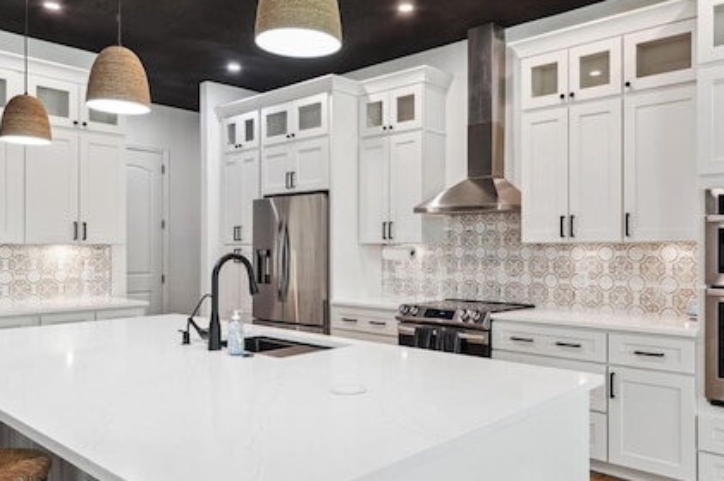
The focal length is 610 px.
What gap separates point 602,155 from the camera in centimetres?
365

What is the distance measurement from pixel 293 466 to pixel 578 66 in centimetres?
339

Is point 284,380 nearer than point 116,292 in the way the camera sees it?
Yes

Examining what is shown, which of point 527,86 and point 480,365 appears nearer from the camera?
point 480,365

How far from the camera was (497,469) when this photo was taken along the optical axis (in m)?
1.45

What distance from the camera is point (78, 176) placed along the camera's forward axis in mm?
4770

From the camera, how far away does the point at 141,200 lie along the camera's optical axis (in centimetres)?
684

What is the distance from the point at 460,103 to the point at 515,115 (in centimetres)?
48

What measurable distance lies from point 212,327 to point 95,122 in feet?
10.5

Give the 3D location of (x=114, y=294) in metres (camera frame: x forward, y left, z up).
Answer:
(5.13, 2.07, -0.46)

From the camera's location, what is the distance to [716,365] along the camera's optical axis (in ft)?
9.84

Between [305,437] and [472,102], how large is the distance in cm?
358

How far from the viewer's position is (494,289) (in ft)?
14.6

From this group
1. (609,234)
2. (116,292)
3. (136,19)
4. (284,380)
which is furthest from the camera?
(116,292)

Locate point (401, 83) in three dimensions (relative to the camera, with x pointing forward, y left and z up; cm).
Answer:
(468, -31, 121)

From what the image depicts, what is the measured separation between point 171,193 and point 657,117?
5.34 metres

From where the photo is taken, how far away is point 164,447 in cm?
122

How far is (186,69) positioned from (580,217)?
147 inches

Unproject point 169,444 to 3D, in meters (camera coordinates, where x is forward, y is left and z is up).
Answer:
(1.24, 0.39, -0.42)

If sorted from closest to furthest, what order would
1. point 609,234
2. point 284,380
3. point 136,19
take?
1. point 284,380
2. point 609,234
3. point 136,19

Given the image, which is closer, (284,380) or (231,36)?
(284,380)

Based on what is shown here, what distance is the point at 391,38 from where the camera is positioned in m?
4.66

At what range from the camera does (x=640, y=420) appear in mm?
3221
